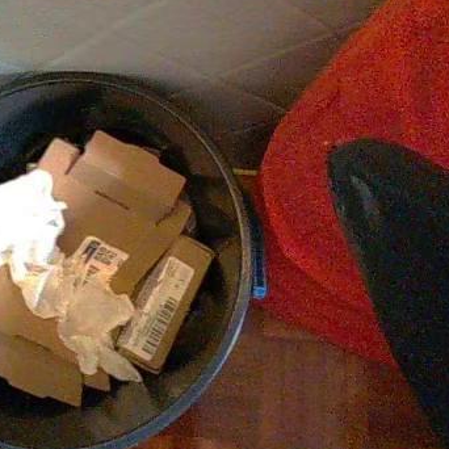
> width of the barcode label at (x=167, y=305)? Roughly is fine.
About 4 cm.
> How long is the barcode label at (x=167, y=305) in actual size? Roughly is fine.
About 10 cm.
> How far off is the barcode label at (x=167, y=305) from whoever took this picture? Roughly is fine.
About 51 cm.
